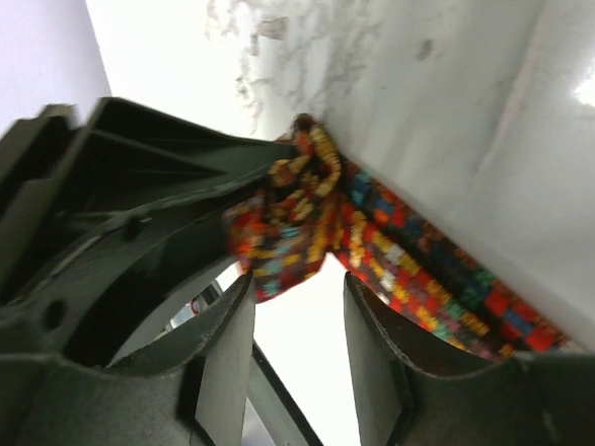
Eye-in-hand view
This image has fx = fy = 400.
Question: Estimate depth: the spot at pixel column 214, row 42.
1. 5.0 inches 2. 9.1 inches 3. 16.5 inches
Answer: 2

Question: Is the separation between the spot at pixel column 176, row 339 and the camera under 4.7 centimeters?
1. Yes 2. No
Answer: 2

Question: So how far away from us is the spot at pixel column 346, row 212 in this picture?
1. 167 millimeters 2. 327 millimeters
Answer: 1

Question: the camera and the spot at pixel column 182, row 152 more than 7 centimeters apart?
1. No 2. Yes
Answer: 2

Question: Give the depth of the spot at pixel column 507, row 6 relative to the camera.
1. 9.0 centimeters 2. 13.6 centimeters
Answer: 1

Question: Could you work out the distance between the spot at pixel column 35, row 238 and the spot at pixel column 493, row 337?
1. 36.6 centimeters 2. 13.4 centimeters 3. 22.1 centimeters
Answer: 2

